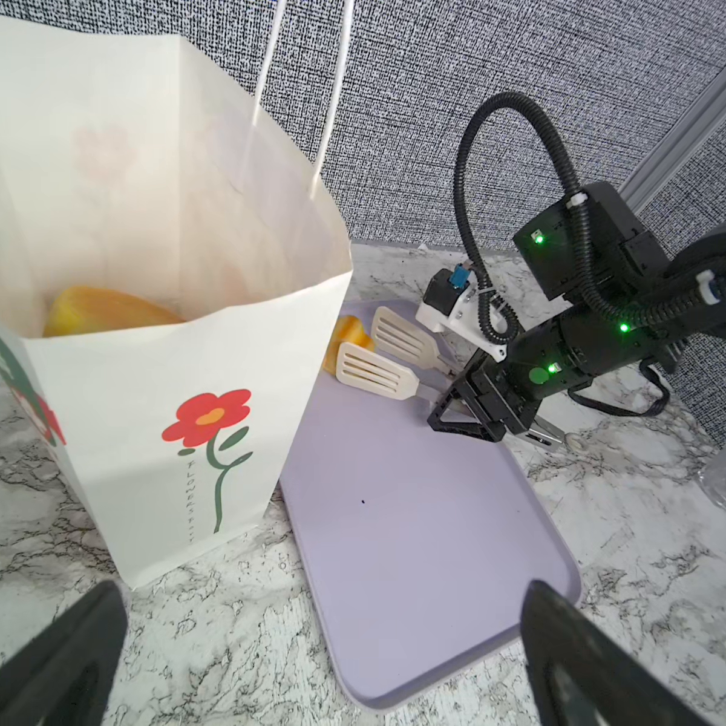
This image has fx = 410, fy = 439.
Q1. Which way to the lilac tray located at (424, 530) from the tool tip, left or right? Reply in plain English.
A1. Relative to my fingers, the lilac tray is on my right.

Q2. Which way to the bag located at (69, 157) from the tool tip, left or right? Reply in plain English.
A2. Relative to my fingers, the bag is on my left.

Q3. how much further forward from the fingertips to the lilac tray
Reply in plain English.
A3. The lilac tray lies ahead of the gripper tips, along the gripper axis, by 21.6 cm.

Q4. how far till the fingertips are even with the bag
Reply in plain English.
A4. Ignoring sideways offset, the bag is ahead of the fingertips along the approach axis by 21.4 cm.

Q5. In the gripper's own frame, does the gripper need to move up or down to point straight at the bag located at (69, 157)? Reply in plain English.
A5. To aim directly at the bag located at (69, 157), the end effector must shift, in its own frame, up.

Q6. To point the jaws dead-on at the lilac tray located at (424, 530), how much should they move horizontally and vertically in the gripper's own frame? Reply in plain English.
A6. To center the lilac tray located at (424, 530) on the tool axis, the gripper moves 10.4 cm right and 21.2 cm down.

